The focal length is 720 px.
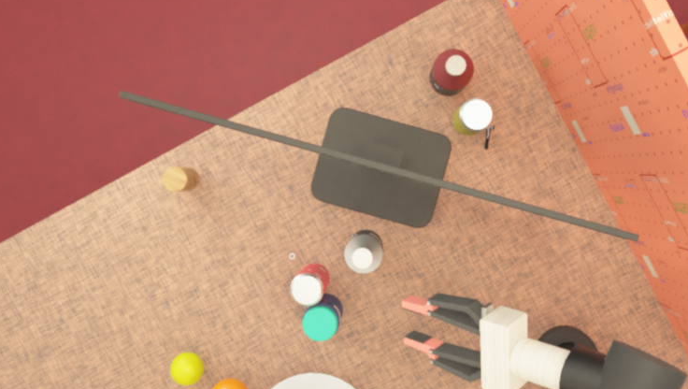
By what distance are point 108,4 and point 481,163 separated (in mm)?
1485

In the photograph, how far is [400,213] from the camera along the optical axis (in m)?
1.253

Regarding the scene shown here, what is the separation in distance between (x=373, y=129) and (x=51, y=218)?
23.47 inches

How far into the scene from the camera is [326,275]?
123.1 cm

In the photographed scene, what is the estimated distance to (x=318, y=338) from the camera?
115.4 cm

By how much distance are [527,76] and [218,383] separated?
755mm

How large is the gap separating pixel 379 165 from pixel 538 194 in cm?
56.1

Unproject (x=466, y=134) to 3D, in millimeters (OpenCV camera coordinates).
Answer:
(206, -101, 1205)

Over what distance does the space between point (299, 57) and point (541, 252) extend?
119.7cm

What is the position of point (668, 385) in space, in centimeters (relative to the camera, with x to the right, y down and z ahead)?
(32.9, 19.3, 72.1)

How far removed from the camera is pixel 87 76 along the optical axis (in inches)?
88.83

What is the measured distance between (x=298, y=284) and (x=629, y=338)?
59.0 centimetres

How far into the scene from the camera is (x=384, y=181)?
125.3cm

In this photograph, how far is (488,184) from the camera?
125.2 centimetres

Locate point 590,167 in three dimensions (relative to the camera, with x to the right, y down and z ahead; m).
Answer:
(0.424, -0.046, 1.229)

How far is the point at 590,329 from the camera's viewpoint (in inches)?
49.18

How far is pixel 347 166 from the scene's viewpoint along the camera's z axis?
125.6cm

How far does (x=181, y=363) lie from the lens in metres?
1.242

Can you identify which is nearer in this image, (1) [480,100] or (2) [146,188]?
(1) [480,100]
